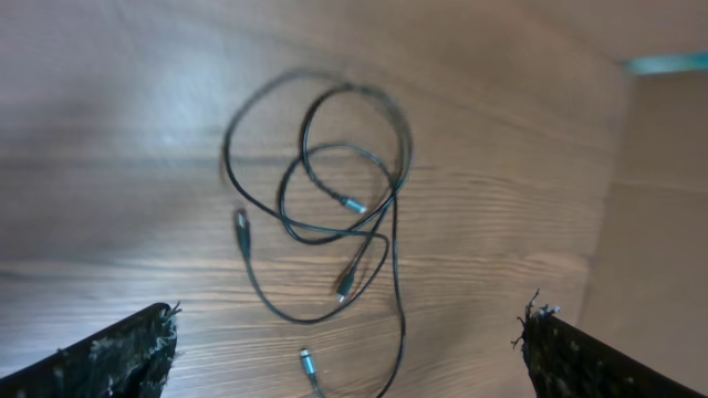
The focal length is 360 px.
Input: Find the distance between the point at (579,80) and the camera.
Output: 60.8 cm.
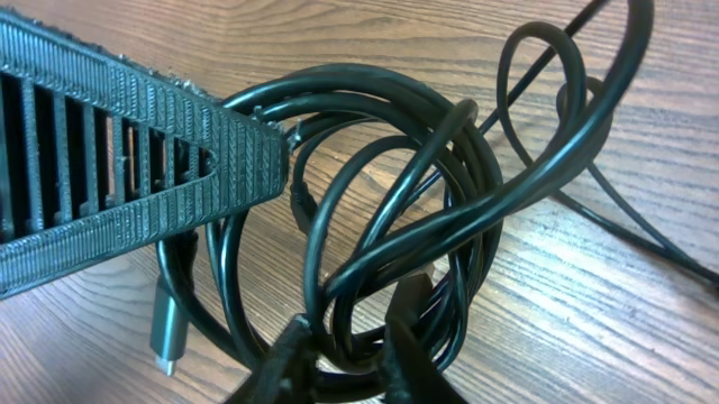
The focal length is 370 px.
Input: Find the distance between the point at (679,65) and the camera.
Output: 21.4 cm.
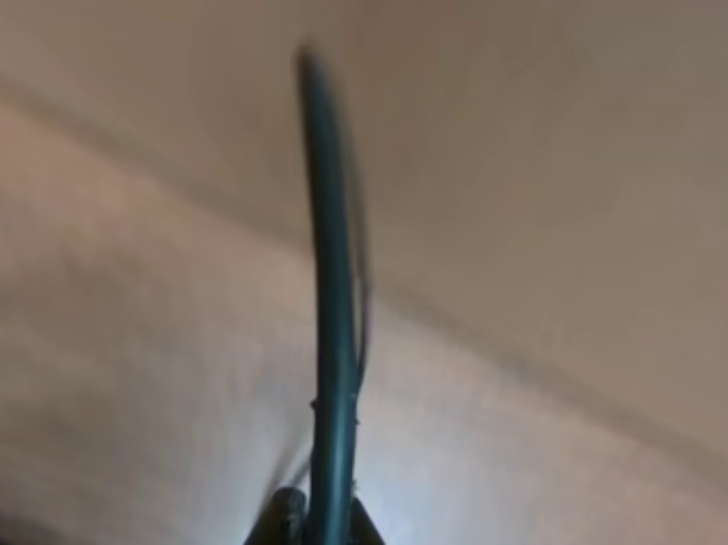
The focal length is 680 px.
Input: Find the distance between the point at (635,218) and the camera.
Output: 41.5 cm.
